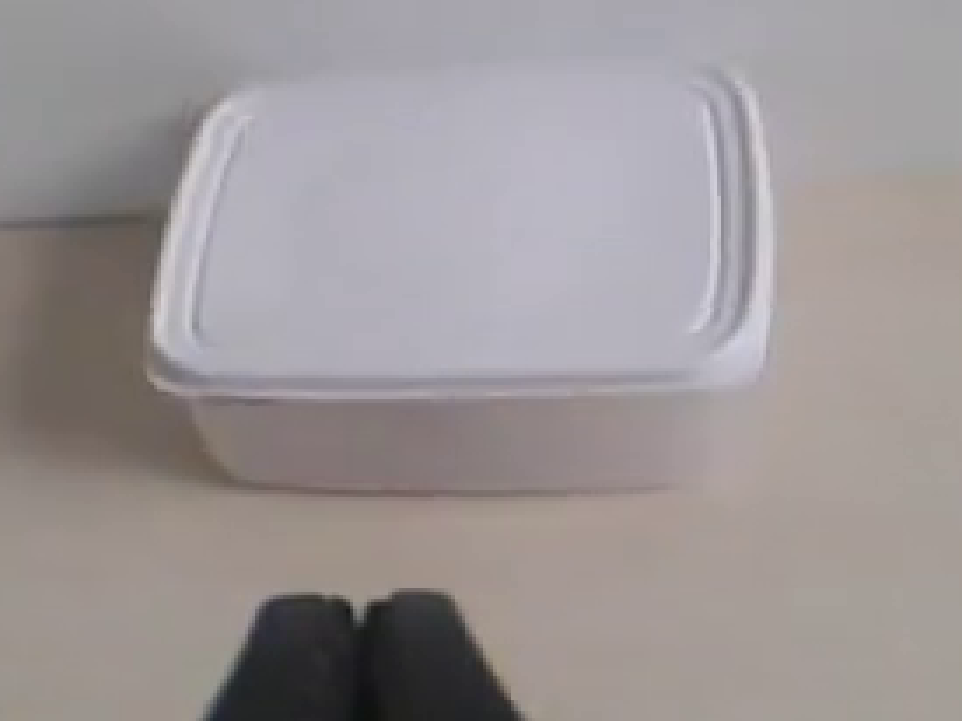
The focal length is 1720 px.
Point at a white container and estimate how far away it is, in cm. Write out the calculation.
Position in the image: (487, 281)
Opposite edges: (159, 278), (771, 278)
Span in pixels = 771 − 159 = 612 px
Actual span ≈ 17.4 cm
Distance = focal length × actual span ÷ span in pixels = 1720 × 17.4 ÷ 612 = 48.9 cm
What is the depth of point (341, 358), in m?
0.47
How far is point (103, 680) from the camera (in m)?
0.50
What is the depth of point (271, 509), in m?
0.52
